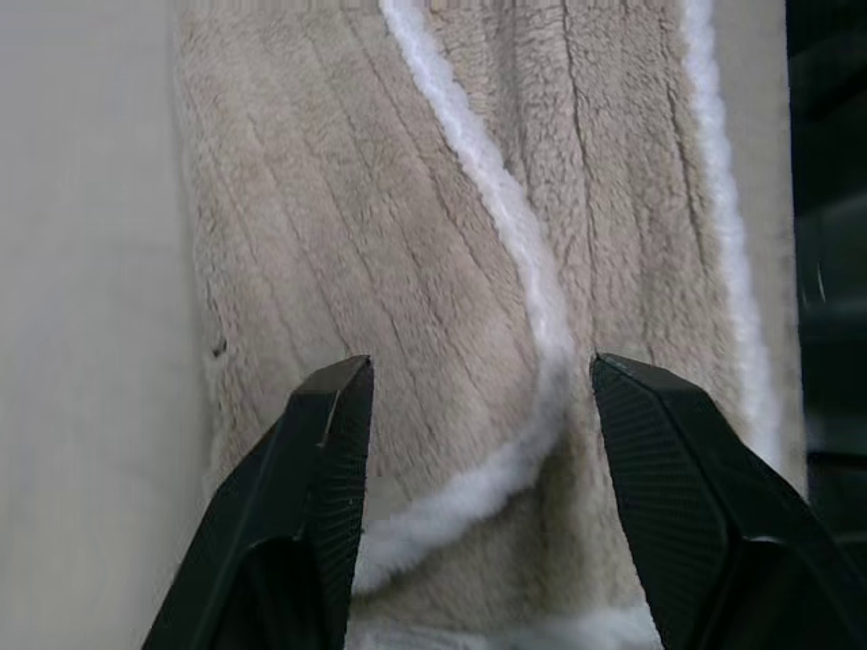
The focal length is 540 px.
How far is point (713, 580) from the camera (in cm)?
6.0
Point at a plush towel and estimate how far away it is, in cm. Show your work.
Position in the image: (446, 203)
Edge pixels: (203, 325), (795, 325)
Size in pixels = 795 - 203 = 592 px
Real size: about 13.0 cm
Depth = focal length * real size / size in pixels = 540 * 13.0 / 592 = 11.9 cm
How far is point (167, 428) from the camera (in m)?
0.140
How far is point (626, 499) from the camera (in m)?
0.085
